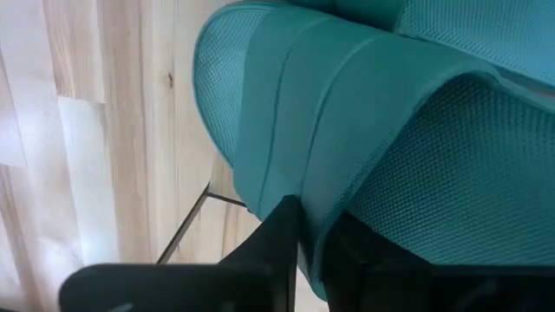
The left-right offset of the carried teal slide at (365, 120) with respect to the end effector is 1.5 cm right.
